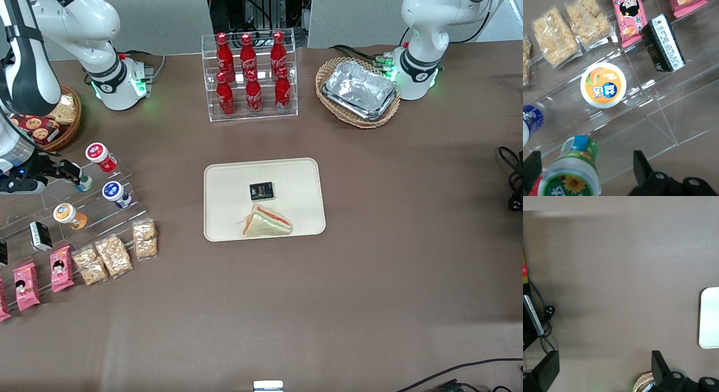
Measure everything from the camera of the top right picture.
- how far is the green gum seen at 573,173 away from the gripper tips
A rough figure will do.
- 3 centimeters
